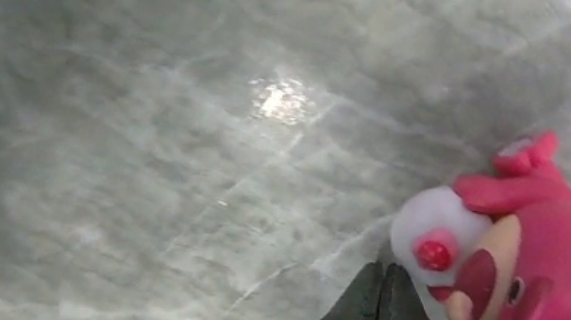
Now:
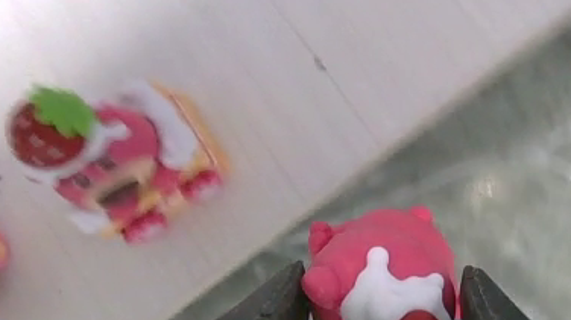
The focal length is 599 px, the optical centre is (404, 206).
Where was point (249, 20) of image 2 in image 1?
out of view
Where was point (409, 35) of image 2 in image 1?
out of view
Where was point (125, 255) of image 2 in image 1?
out of view
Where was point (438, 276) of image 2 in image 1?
moved
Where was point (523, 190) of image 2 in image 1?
out of view
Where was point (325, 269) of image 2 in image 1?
moved
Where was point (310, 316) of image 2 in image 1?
on the gripper
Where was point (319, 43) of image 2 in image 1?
out of view
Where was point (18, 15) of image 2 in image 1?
out of view
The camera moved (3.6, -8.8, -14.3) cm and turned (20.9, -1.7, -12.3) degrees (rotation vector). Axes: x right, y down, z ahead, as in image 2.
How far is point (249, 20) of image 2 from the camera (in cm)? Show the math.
Same point in image 1: out of view, so can't triangulate
Estimated depth: about 23.3 cm
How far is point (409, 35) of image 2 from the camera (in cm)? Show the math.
Same point in image 1: out of view, so can't triangulate
Estimated depth: about 22.5 cm
